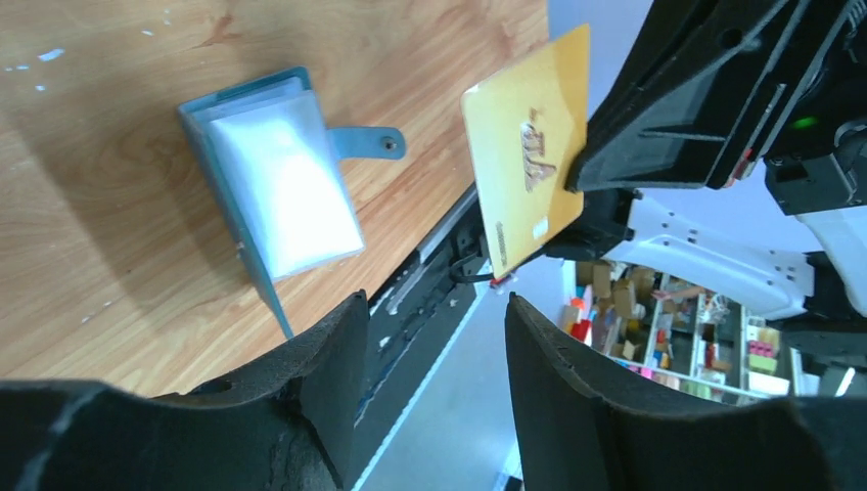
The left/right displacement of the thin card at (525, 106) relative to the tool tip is 3cm right.
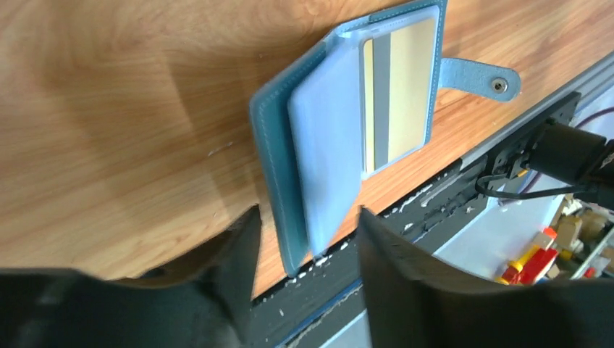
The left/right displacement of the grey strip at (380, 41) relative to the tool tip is 4cm right.
